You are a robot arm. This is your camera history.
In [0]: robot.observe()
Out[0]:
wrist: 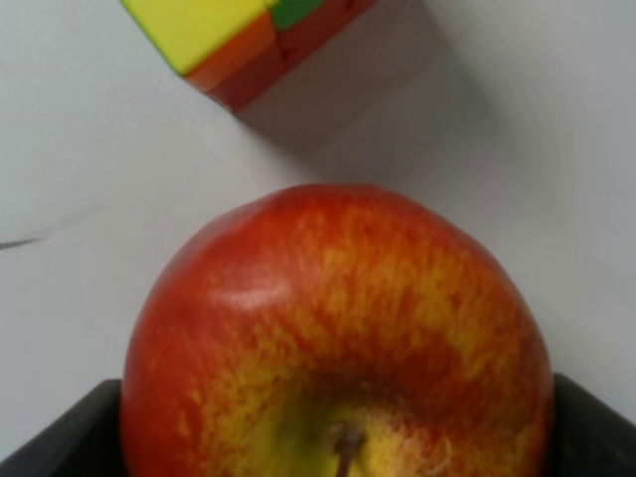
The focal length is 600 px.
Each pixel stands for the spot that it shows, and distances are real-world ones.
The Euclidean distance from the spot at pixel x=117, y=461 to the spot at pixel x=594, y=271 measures 5.3 in.
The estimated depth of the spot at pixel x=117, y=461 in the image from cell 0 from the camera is 4.1 in.
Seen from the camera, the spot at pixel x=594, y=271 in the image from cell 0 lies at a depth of 6.8 in.
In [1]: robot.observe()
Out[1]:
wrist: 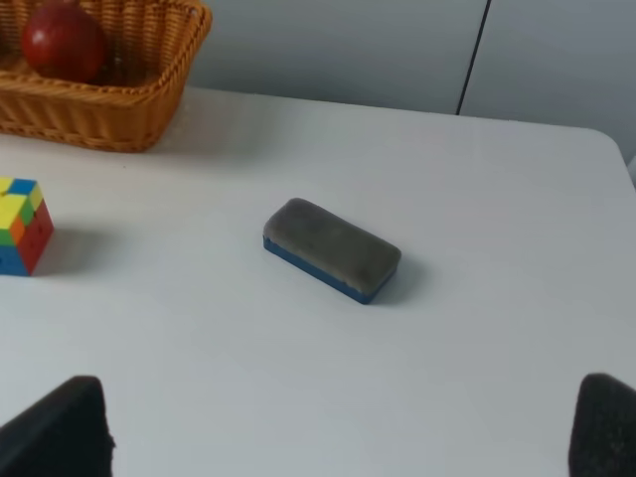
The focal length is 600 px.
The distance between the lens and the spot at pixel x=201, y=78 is 30.7 in.
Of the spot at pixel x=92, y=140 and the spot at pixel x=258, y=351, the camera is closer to the spot at pixel x=258, y=351.
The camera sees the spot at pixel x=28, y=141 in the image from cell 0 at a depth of 6.4 in.
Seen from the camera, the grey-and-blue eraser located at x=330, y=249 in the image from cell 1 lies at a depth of 19.0 in.
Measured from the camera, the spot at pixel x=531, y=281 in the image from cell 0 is 6.8 in away.
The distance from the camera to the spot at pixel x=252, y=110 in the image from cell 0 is 6.4 in.
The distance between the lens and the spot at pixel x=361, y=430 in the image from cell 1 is 16.3 in.
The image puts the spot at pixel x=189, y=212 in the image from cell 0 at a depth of 6.6 in.
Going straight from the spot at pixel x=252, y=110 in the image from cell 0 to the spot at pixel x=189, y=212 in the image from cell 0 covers 1.3 in.
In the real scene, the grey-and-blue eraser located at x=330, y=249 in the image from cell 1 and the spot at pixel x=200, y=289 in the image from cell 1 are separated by 4.3 in, point to point.
